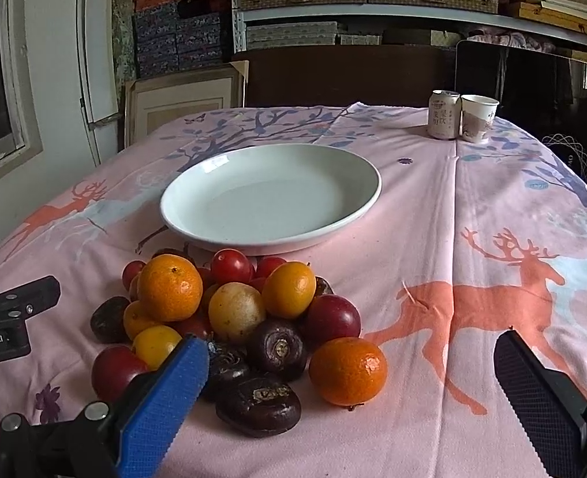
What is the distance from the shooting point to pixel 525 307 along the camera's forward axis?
0.24m

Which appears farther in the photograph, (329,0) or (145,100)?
(145,100)

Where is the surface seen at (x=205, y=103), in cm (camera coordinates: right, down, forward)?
(-40.7, -59.0, 146.5)

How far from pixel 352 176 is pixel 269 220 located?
0.410ft

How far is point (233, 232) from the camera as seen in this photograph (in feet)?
1.24

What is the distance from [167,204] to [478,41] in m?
1.27

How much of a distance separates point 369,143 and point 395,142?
4.9 centimetres

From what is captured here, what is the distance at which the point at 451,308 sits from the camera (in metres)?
0.25

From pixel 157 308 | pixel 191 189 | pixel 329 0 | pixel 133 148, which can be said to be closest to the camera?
pixel 157 308

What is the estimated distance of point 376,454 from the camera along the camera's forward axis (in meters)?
0.16

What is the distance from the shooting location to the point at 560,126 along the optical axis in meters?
1.07

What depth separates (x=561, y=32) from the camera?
0.97 meters

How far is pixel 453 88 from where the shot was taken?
3.978ft

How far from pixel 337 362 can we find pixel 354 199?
25.0 cm

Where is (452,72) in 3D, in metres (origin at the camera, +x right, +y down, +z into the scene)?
(0.605, -0.663, 1.191)

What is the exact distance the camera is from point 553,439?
2.29 inches

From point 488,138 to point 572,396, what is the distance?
0.67 meters

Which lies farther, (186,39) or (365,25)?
(186,39)

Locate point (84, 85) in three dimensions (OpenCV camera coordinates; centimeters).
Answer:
(-100.1, -68.5, 133.5)

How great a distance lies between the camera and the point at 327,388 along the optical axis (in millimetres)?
185

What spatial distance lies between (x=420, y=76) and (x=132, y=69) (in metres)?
1.43

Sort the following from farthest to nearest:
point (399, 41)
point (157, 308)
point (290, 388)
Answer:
point (399, 41) > point (157, 308) > point (290, 388)

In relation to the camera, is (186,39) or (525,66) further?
(186,39)
